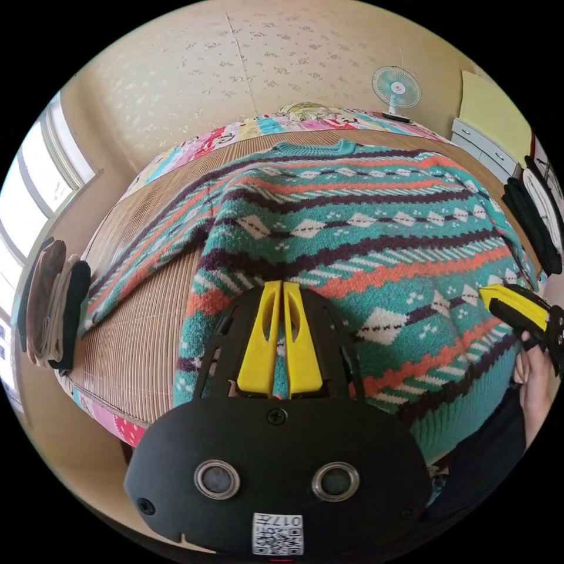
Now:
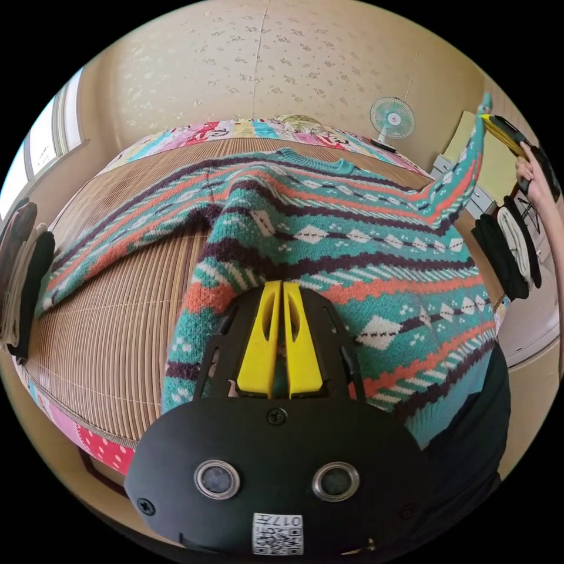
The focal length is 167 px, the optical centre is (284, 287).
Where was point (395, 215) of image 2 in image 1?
[405, 190]
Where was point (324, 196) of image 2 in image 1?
[322, 184]
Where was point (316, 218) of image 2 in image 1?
[313, 210]
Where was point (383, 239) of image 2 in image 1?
[392, 218]
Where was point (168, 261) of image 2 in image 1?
[183, 275]
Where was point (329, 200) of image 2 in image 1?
[329, 186]
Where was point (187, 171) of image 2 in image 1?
[190, 189]
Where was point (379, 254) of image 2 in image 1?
[383, 238]
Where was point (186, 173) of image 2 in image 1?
[189, 191]
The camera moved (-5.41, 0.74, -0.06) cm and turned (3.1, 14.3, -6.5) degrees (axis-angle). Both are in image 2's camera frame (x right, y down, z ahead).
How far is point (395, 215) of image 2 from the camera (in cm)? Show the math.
Same point in image 1: (405, 190)
Lens distortion: too large to triangulate
Estimated depth ≈ 29.7 cm
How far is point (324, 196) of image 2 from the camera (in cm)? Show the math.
Same point in image 1: (322, 184)
Lens distortion: too large to triangulate
Estimated depth ≈ 28.1 cm
